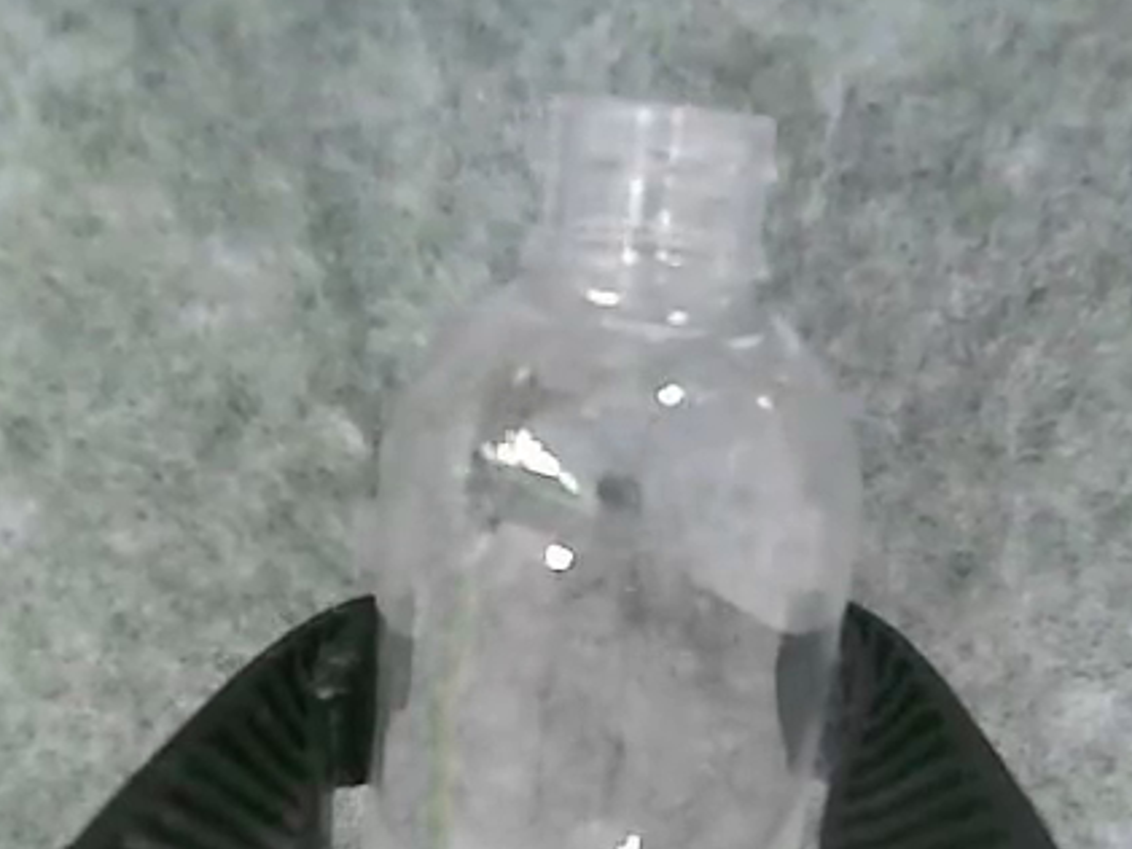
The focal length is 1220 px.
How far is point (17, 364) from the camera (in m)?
0.12
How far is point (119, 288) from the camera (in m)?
0.11
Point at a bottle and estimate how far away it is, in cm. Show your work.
Pixel: (622, 455)
Opposite edges: (378, 585), (840, 614)
Apparent size = √((840 − 378)² + (614 − 585)²) = 463 px
True size ≈ 4.8 cm
Distance from the camera = focal length × true size ÷ apparent size = 1220 × 4.8 ÷ 463 = 12.6 cm
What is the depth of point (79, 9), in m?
0.11
